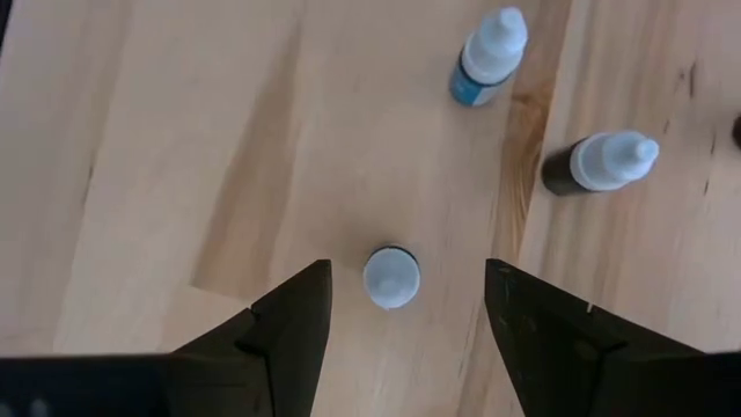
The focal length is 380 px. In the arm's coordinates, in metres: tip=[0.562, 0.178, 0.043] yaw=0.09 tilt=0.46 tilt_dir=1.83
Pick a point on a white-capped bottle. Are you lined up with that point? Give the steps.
White-capped bottle: pixel (393, 278)
Going straight down, the gripper lands at: (412, 271)
Offset right in the image ≈ -0.006 m
Offset up in the image ≈ -0.002 m
Image right, in the arm's axes = (cos(yaw), sin(yaw)) = (cos(0.09), sin(0.09)) = (0.996, 0.090)
Image up, in the arm's axes = (-sin(yaw), cos(yaw)) = (-0.090, 0.996)
Move = offset right × image right + offset up × image up = -0.006 × (0.996, 0.090) + (-0.002) × (-0.090, 0.996) = (-0.006, -0.003) m
Target = tip + move = (0.562, 0.178) + (-0.006, -0.003) = (0.556, 0.175) m
Distance to move = √((-0.006)² + (-0.003)²) = 0.007 m
Lined up (within 0.02 m)? 0.007 < 0.02, so yes
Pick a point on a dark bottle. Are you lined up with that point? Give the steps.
Dark bottle: pixel (596, 163)
Going straight down, the gripper lands at: (412, 271)
Offset right in the image ≈ 0.054 m
Offset up in the image ≈ 0.031 m
Image right, in the arm's axes = (cos(yaw), sin(yaw)) = (cos(0.09), sin(0.09)) = (0.996, 0.090)
Image up, in the arm's axes = (-sin(yaw), cos(yaw)) = (-0.090, 0.996)
Move = offset right × image right + offset up × image up = 0.054 × (0.996, 0.090) + 0.031 × (-0.090, 0.996) = (0.051, 0.036) m
Target = tip + move = (0.562, 0.178) + (0.051, 0.036) = (0.613, 0.214) m
Distance to move = √(0.051² + 0.036²) = 0.062 m
Lined up (within 0.02 m)? 0.062 ≥ 0.02, so no
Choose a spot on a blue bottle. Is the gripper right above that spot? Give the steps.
Blue bottle: pixel (486, 58)
Going straight down, the gripper lands at: (412, 271)
Offset right in the image ≈ 0.022 m
Offset up in the image ≈ 0.062 m
Image right, in the arm's axes = (cos(yaw), sin(yaw)) = (cos(0.09), sin(0.09)) = (0.996, 0.090)
Image up, in the arm's axes = (-sin(yaw), cos(yaw)) = (-0.090, 0.996)
Move = offset right × image right + offset up × image up = 0.022 × (0.996, 0.090) + 0.062 × (-0.090, 0.996) = (0.016, 0.064) m
Target = tip + move = (0.562, 0.178) + (0.016, 0.064) = (0.578, 0.242) m
Distance to move = √(0.016² + 0.064²) = 0.066 m
Lined up (within 0.02 m)? 0.066 ≥ 0.02, so no
